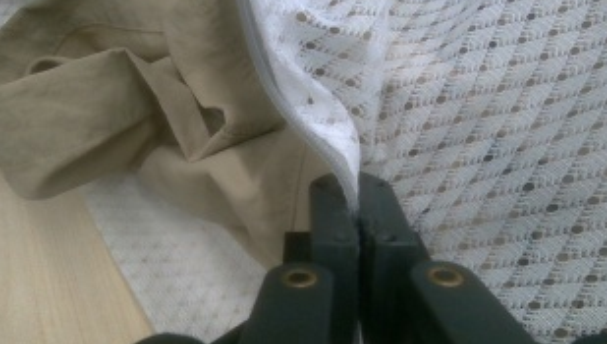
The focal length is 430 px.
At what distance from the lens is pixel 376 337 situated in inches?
3.06

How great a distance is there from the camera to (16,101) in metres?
0.13

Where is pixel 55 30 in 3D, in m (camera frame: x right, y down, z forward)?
(-0.090, -0.052, 0.156)

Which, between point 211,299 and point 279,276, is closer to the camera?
point 279,276

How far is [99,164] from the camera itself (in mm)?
156

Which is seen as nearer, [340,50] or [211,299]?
[340,50]

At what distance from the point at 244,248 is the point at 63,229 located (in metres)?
0.07

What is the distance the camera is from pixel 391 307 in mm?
77

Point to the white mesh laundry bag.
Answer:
(527,91)

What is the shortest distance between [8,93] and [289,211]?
9.4cm

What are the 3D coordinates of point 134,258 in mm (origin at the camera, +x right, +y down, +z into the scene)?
(-63, 32, 160)

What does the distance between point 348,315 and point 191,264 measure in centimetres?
9.8

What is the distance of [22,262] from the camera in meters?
0.16

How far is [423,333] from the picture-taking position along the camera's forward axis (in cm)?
6.2

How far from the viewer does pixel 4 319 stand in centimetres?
15.1

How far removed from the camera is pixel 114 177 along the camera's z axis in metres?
0.17

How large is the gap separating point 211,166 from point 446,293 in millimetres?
99
